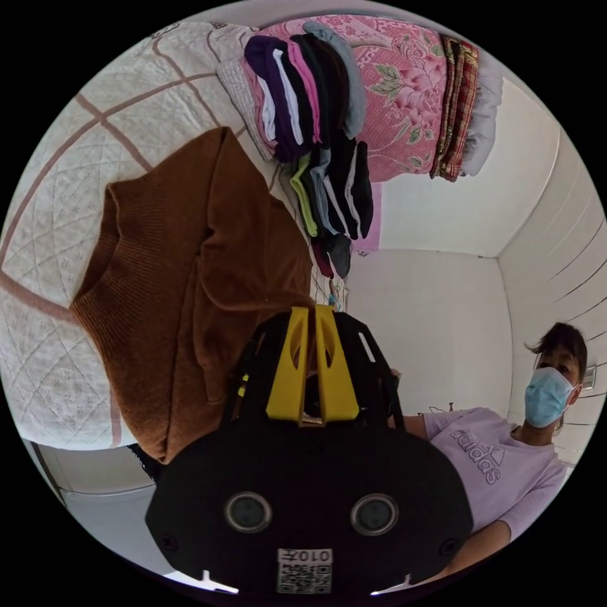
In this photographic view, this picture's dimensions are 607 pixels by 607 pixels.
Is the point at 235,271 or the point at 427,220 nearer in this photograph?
the point at 235,271

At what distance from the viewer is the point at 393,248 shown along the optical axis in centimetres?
248.6

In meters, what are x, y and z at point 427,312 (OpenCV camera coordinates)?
(1.661, 0.022, 2.099)

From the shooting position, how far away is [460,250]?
2086 millimetres

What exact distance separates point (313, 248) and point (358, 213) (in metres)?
0.392

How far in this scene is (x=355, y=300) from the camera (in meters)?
2.495

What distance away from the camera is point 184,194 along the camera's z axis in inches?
8.82

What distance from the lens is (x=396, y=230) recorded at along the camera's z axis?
206.7 cm

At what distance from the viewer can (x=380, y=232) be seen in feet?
7.117

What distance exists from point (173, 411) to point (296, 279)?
62.1 centimetres

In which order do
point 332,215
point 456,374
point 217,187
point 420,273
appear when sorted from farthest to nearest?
point 420,273 → point 456,374 → point 332,215 → point 217,187

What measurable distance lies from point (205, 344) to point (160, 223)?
0.218m

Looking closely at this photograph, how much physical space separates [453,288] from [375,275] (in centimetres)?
121.8

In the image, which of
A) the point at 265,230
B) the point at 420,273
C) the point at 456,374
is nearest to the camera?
the point at 265,230

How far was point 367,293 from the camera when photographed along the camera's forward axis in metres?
2.467

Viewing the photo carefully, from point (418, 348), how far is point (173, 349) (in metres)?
2.482

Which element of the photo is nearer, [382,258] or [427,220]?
[427,220]

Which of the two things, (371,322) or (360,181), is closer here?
(360,181)

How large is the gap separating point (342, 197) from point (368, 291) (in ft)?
6.693

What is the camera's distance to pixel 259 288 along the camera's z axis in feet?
1.507

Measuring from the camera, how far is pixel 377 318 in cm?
232.0

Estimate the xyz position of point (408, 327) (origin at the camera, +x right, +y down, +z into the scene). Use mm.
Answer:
(1369, 215, 2139)

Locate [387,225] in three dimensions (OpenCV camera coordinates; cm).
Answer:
(105.5, -110.2, 200.1)
